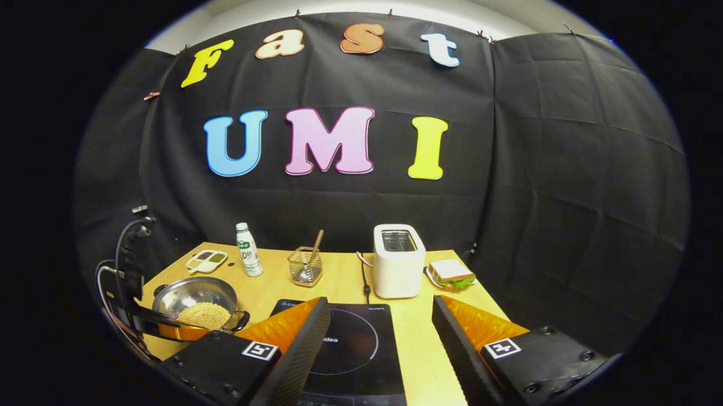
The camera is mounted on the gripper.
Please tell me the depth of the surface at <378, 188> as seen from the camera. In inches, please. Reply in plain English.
The surface at <378, 188> has a depth from the camera of 37.0 inches.
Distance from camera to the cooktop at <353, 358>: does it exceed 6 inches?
yes
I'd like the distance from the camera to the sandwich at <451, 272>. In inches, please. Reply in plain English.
The sandwich at <451, 272> lies at roughly 22.0 inches from the camera.
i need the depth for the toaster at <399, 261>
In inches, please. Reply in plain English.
From the lens, the toaster at <399, 261> is about 19.3 inches away.
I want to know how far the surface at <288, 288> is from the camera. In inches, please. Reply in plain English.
In this image, the depth of the surface at <288, 288> is roughly 23.4 inches.
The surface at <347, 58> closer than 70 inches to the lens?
yes
